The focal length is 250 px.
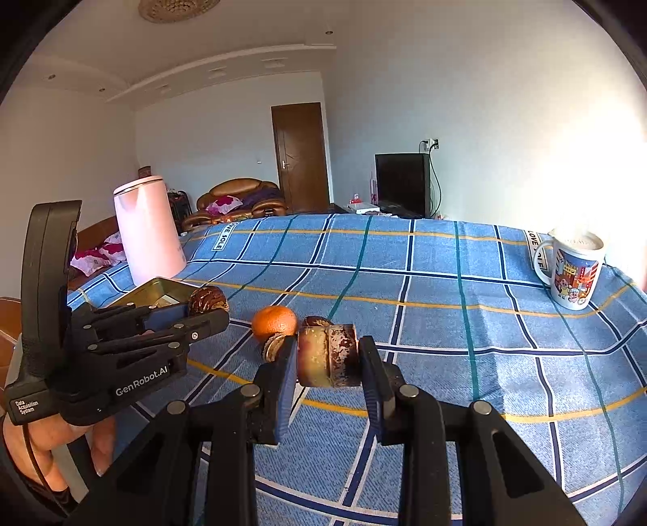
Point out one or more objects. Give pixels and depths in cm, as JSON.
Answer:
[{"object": "orange", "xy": [274, 321], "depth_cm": 23.2}]

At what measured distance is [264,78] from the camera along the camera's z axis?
3.16 meters

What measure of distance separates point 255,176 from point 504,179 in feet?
12.63

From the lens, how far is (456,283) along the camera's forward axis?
12.38 inches

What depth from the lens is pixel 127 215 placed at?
35.3 centimetres

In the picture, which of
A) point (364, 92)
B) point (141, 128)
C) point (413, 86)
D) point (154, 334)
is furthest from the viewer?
point (141, 128)

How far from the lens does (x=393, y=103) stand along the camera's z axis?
1707 mm

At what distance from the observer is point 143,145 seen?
3.04m

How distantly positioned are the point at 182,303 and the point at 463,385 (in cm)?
24.0

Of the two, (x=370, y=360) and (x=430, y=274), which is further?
(x=430, y=274)

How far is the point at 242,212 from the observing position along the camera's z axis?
314.7cm

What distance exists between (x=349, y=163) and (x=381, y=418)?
357.6 cm

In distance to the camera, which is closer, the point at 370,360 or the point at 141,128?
the point at 370,360

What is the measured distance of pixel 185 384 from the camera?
0.20 meters

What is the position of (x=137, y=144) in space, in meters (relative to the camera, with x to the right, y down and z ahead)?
(-3.373, -2.399, 2.983)

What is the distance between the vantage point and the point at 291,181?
4.14 m

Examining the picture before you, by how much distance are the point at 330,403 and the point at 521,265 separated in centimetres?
35.2

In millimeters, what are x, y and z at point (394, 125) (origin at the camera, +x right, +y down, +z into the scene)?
(596, -1348, 1831)
